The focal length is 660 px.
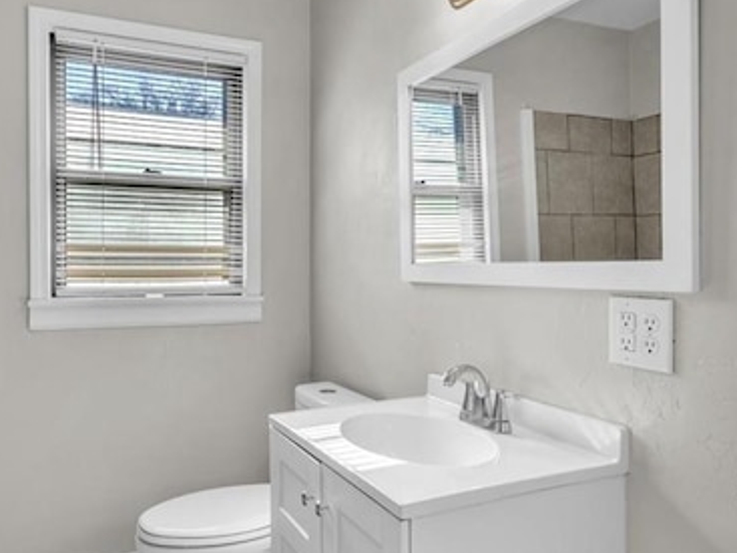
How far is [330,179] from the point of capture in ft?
8.27

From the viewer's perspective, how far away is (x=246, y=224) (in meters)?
2.59

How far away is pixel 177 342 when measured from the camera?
2.48m

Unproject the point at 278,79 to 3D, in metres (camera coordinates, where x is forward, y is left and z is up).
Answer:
(2.66, 0.37, 0.79)

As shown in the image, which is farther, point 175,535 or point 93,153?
point 93,153

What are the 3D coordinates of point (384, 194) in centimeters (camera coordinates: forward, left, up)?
(212, -5, 26)

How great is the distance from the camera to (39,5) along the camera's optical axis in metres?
2.27

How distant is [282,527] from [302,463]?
0.76 feet

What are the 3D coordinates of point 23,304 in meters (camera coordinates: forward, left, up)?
(2.24, 1.20, -0.10)

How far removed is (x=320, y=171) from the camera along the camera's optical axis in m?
2.61

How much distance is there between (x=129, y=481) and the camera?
7.91 ft

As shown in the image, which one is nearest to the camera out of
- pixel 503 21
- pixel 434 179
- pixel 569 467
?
pixel 569 467

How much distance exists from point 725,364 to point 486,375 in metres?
0.64

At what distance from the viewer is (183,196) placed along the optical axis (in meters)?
2.50

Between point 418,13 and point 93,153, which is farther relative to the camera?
point 93,153

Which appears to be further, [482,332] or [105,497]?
[105,497]

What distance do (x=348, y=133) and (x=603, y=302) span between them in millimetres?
1294

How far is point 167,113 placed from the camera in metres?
2.48

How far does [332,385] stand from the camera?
2.43 meters

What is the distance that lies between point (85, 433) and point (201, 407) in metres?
0.43

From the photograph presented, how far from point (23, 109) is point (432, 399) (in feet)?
5.59

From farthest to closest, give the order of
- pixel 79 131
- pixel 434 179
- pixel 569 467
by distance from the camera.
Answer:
1. pixel 79 131
2. pixel 434 179
3. pixel 569 467

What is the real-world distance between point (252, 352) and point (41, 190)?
38.3 inches
